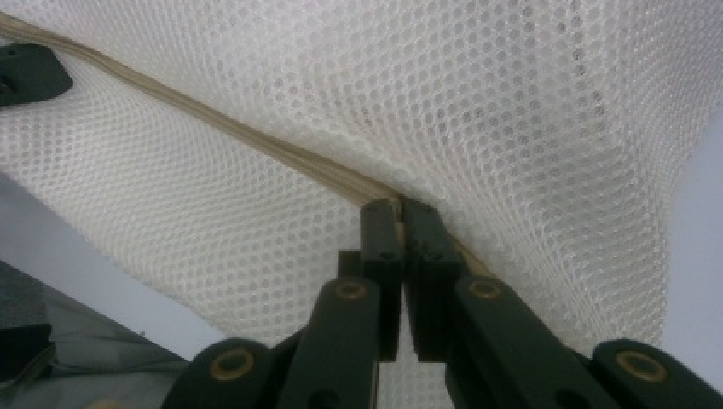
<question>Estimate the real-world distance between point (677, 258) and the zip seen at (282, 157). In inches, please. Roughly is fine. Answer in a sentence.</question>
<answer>The segment joining point (677, 258) and the zip seen at (282, 157) has a length of 8 in.</answer>
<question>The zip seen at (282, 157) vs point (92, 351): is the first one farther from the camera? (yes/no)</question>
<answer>No</answer>
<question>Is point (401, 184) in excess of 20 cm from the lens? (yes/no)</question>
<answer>No</answer>
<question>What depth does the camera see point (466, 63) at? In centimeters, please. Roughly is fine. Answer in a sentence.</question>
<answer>In this image, the depth of point (466, 63) is roughly 9 cm.</answer>
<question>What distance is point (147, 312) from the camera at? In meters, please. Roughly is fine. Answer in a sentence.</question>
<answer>The camera sees point (147, 312) at a depth of 0.23 m.</answer>
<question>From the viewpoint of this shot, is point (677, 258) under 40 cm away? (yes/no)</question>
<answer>Yes</answer>
